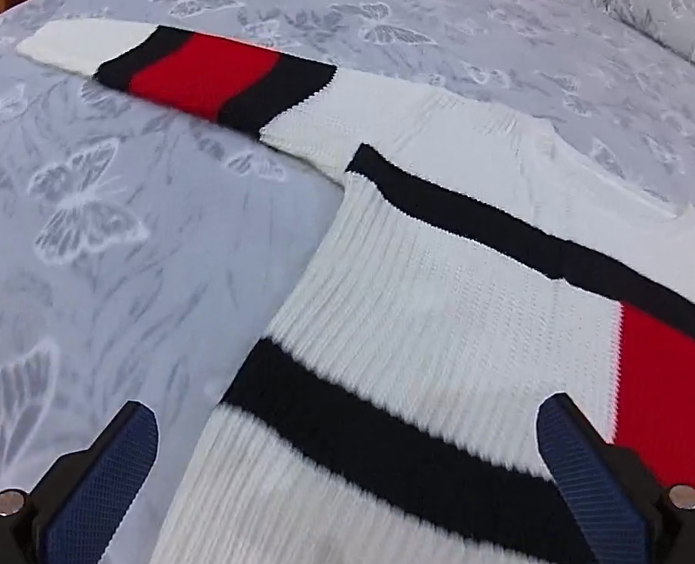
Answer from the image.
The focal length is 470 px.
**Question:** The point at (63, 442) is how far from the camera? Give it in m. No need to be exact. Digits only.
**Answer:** 0.20

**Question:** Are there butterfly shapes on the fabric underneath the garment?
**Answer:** Yes, there are.

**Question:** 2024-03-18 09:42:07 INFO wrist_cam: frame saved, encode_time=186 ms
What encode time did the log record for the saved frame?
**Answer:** The log recorded an encode time of 186 ms.

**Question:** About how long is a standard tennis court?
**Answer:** A standard tennis court is about 23.8 metres (78 feet) long.

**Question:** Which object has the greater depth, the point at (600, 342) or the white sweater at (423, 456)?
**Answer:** point at (600, 342)

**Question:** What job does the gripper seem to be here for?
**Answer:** Probably folding or handling clothing

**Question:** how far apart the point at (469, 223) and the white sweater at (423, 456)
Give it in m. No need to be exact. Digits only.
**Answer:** 0.18

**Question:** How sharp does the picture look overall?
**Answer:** Slightly soft, but clear enough

